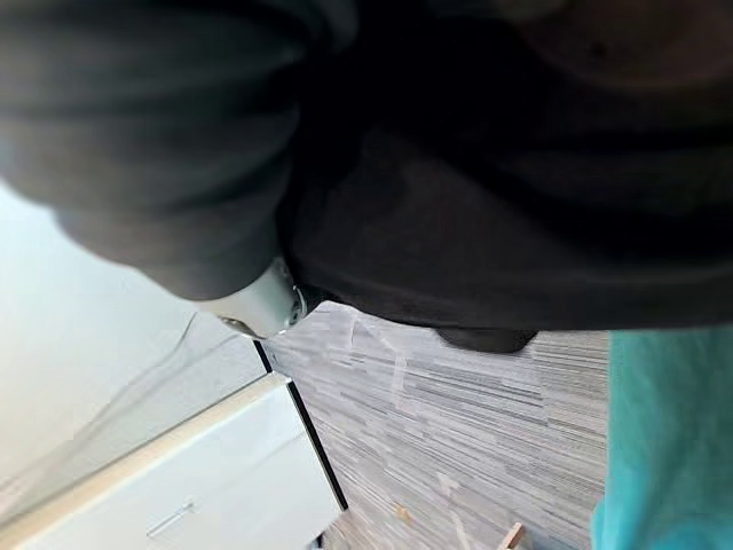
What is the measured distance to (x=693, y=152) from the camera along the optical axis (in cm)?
10.4

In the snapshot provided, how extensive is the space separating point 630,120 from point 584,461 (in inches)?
36.88

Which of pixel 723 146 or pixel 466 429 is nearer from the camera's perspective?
pixel 723 146

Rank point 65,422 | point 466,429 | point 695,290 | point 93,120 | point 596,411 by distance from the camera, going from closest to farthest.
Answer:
point 93,120 < point 695,290 < point 596,411 < point 466,429 < point 65,422

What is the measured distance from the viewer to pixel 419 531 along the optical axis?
4.993 ft

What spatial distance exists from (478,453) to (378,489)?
840 millimetres

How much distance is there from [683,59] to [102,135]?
0.519 ft

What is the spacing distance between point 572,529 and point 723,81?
3.733 feet

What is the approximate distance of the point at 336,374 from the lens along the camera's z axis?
162.5 cm

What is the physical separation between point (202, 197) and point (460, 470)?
4.250ft

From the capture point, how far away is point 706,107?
0.324 ft

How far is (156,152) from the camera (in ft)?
0.28

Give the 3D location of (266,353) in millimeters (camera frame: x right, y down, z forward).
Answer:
(-585, 418, 2226)

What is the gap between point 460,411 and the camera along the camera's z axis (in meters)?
1.06

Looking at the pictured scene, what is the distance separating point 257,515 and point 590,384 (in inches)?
72.93

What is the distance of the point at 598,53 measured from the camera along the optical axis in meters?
0.10

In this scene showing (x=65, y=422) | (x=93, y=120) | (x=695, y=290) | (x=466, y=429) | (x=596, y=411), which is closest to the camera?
(x=93, y=120)

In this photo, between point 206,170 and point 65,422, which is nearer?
point 206,170

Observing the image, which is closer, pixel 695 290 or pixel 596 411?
pixel 695 290

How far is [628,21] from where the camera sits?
97mm

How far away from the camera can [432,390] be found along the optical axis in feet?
3.71

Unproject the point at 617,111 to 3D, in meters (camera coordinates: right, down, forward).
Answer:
(0.082, -0.055, 0.108)

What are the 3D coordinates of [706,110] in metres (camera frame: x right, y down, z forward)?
(0.103, -0.053, 0.099)
